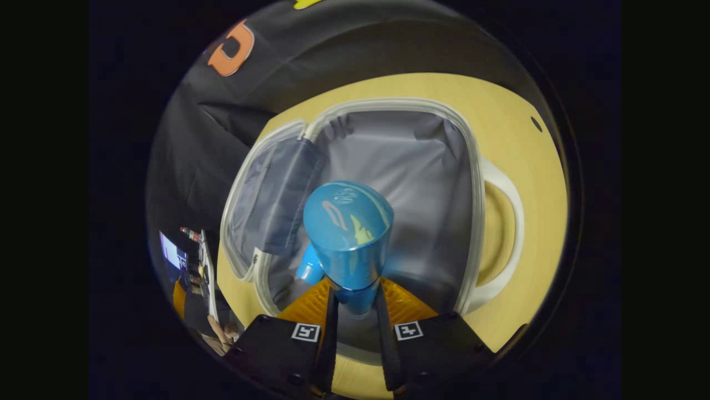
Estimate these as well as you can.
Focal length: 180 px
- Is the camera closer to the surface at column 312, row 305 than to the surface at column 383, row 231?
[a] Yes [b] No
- [b]
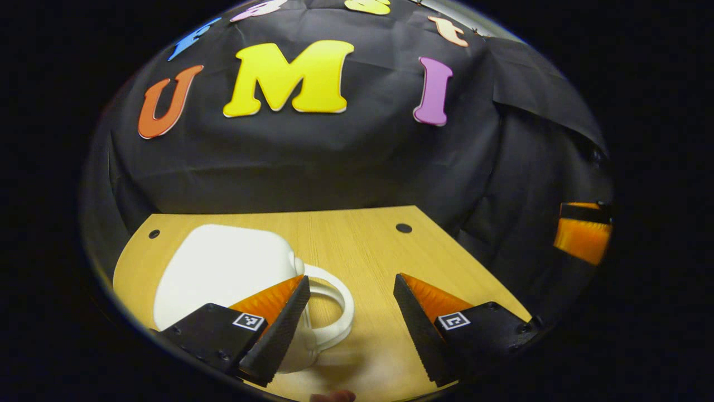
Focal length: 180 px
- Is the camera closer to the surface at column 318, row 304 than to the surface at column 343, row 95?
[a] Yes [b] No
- [a]
